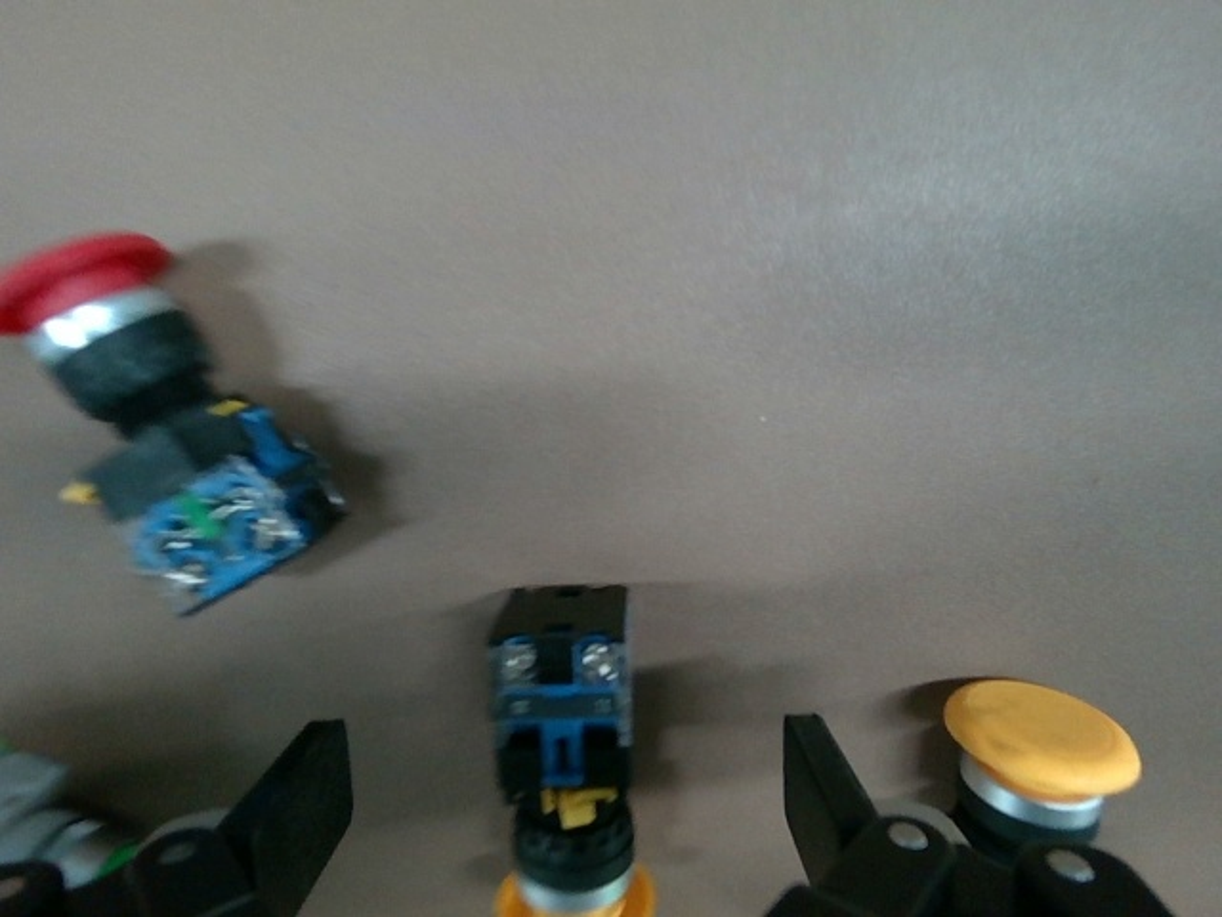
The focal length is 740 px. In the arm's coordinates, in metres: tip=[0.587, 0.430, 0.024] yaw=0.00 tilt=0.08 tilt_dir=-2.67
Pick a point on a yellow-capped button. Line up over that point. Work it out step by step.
Yellow-capped button: pixel (564, 717)
Where the gripper would land: (566, 730)
Gap right in the image ~ 0.001 m
Gap up in the image ~ 0.007 m
Image right, in the arm's axes = (cos(yaw), sin(yaw)) = (cos(0.00), sin(0.00)) = (1.000, 0.000)
Image up, in the arm's axes = (-sin(yaw), cos(yaw)) = (0.000, 1.000)
Move = gap right * image right + gap up * image up = 0.001 * (1.000, 0.000) + 0.007 * (0.000, 1.000) = (0.001, 0.007) m
Goal = tip + move = (0.587, 0.430) + (0.001, 0.007) = (0.588, 0.437) m
Distance to move = sqrt(0.001**2 + 0.007**2) = 0.007 m
Lined up to begin with (within 0.02 m)? 0.007 < 0.02, so yes
